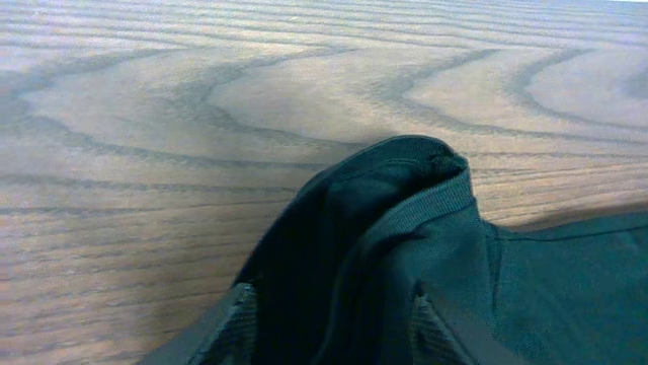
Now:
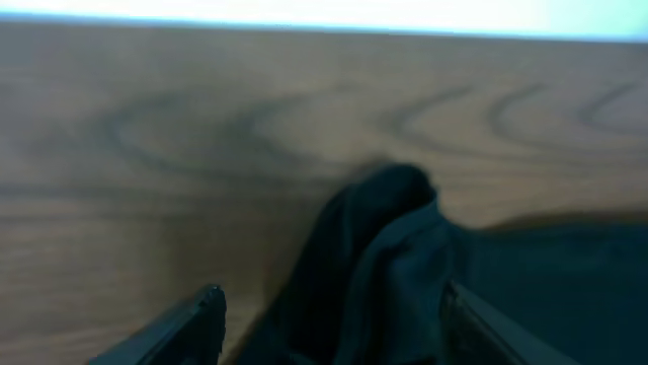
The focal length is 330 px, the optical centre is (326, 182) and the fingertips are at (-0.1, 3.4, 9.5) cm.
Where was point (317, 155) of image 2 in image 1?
[295, 131]
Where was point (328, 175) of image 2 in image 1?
[309, 156]
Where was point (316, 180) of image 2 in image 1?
[296, 162]
